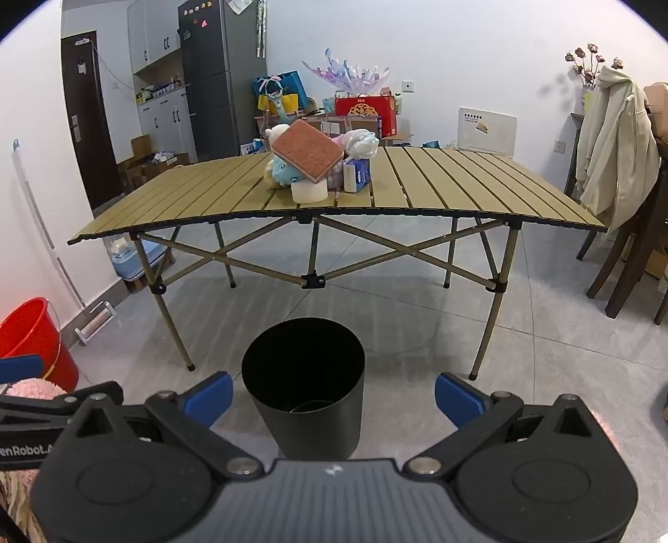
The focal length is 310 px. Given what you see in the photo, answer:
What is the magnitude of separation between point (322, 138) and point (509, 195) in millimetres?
376

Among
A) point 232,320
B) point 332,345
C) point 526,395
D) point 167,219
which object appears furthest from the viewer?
point 232,320

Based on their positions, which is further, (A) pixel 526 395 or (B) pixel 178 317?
(B) pixel 178 317

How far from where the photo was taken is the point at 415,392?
0.784 m

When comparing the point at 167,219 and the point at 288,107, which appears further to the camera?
the point at 288,107

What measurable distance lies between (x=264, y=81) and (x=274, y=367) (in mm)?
2357

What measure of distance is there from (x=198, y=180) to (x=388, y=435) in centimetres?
82.1

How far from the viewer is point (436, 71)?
173.6 centimetres

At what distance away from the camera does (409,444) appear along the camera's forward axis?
26.28 inches

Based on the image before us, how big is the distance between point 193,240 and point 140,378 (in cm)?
97.4

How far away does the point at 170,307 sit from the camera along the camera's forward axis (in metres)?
1.129

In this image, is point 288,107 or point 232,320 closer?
point 232,320

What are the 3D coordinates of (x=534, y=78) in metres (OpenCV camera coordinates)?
(1.411, -1.585, 1.427)

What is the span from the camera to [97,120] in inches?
88.29

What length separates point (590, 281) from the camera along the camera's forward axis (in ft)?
3.650

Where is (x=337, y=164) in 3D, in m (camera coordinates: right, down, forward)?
(0.003, -0.247, 0.522)

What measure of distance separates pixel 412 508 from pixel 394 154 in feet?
2.921

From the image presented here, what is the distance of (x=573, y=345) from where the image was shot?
840 millimetres

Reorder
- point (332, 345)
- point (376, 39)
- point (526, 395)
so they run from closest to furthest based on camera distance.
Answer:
1. point (332, 345)
2. point (526, 395)
3. point (376, 39)

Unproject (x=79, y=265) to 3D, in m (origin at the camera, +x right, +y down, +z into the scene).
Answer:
(-1.058, -0.151, 0.947)

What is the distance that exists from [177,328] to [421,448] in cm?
90.3

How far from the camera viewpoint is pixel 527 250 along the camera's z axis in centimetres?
132.7

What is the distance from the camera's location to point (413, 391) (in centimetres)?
78.7
